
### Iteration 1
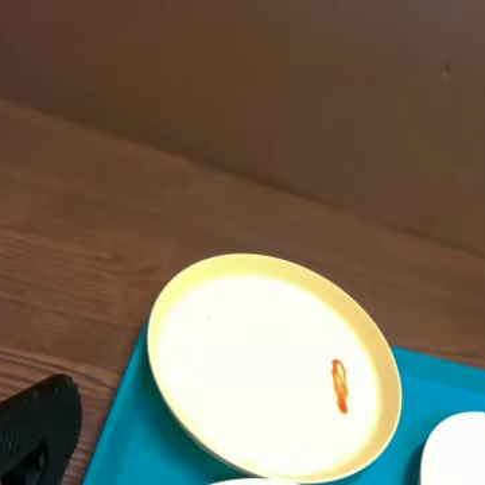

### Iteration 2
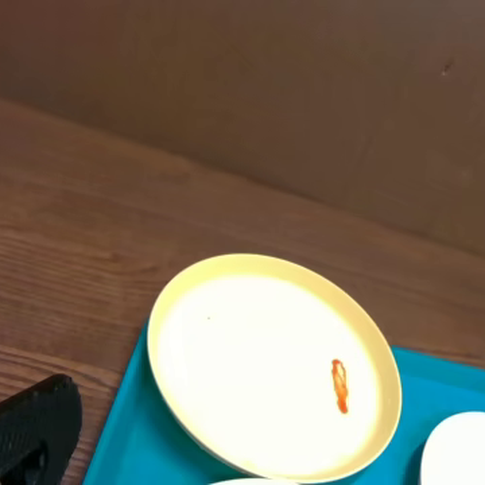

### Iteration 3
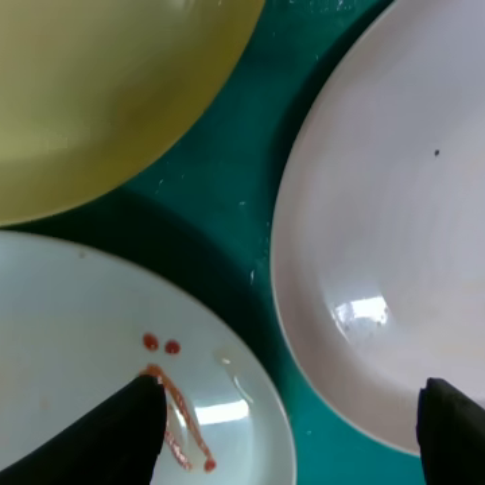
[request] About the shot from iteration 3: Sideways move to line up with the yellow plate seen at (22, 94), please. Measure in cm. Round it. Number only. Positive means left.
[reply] 8
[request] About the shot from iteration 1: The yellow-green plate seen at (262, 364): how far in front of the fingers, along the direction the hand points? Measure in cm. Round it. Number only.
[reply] 17
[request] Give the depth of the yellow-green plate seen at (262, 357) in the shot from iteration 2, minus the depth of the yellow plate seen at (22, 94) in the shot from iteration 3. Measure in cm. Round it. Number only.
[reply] 20
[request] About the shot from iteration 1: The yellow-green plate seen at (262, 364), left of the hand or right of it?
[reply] left
